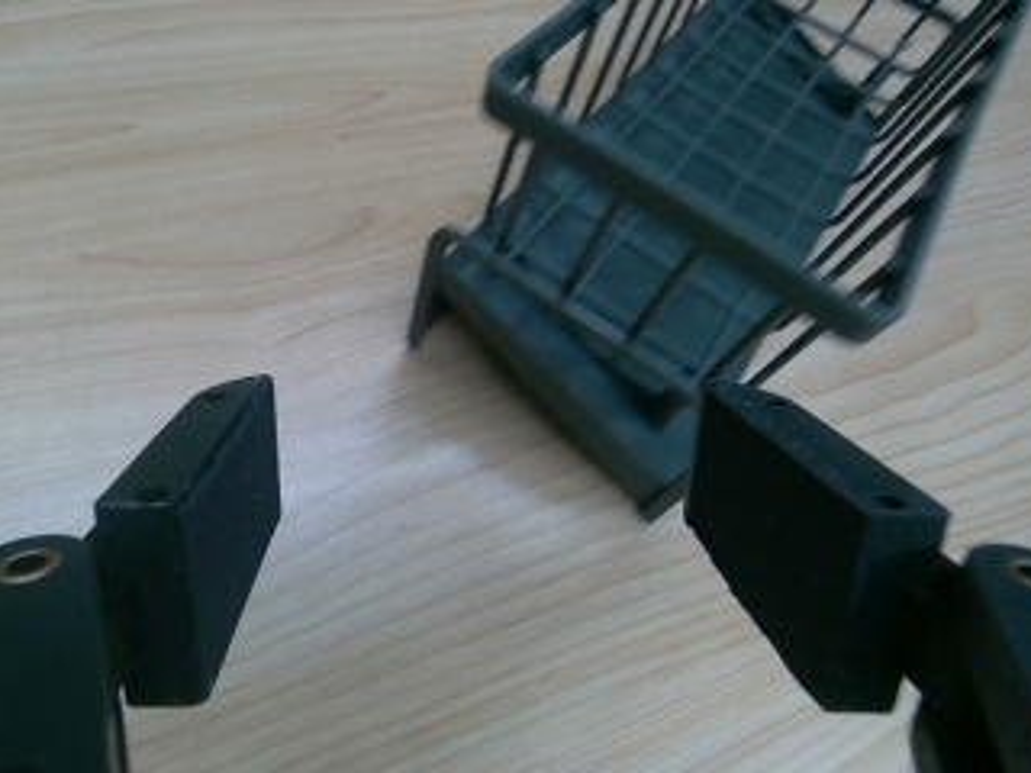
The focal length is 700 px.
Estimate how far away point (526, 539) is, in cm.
20.3
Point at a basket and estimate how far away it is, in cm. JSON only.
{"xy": [739, 130], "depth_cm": 25.5}
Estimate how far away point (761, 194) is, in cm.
24.1
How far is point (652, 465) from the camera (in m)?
0.194
